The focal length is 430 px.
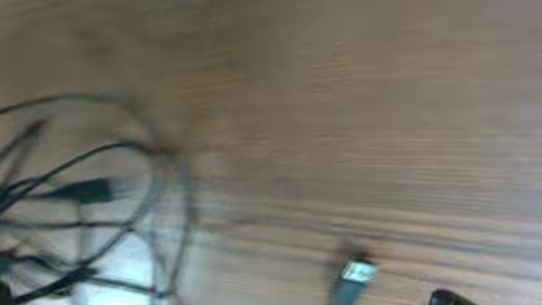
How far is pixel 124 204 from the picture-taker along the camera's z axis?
0.957 feet

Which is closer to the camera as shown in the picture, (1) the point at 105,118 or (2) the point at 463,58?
(2) the point at 463,58

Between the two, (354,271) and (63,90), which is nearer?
(354,271)

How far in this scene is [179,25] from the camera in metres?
0.248

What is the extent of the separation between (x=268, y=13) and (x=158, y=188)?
13.2 centimetres

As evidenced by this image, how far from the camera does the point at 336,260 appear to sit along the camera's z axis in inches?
9.45

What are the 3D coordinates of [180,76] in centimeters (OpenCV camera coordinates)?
(-5.5, -4.6, 25.5)

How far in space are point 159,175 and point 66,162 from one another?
8.7cm

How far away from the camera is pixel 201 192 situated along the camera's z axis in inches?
10.44

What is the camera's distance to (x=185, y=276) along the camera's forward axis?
283 millimetres

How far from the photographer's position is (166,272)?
28.9cm

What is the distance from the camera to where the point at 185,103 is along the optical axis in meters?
0.257

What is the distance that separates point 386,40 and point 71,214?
25.5 cm

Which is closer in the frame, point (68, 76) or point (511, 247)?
point (511, 247)

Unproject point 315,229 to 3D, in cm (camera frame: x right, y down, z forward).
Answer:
(2.4, 4.3, 24.1)

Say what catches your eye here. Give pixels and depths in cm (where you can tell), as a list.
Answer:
- blurred cables [85,191]
- plug [354,271]: 23.7 cm

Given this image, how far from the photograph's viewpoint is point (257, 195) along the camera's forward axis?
0.250 metres

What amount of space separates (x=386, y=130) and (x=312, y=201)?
55 millimetres
